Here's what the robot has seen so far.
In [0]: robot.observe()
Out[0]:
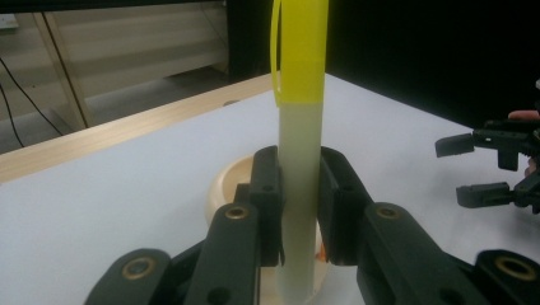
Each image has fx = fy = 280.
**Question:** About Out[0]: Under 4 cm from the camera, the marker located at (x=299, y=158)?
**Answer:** no

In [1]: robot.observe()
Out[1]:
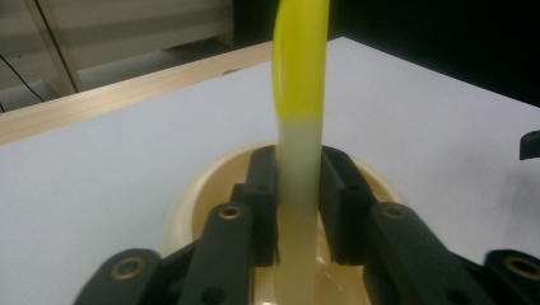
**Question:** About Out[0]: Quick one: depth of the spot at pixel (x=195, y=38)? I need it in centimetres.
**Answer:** 166.5

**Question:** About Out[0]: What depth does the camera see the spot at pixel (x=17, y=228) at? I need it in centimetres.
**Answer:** 26.5

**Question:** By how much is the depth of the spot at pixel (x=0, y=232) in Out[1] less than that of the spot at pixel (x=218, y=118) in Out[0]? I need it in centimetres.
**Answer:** 26.7

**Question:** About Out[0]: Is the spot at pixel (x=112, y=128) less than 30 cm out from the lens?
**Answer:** no

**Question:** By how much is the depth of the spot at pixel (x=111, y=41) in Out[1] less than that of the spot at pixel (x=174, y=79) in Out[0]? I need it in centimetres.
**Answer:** 85.4

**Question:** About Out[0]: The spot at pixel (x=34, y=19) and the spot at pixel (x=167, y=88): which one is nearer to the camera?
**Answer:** spot at pixel (x=34, y=19)

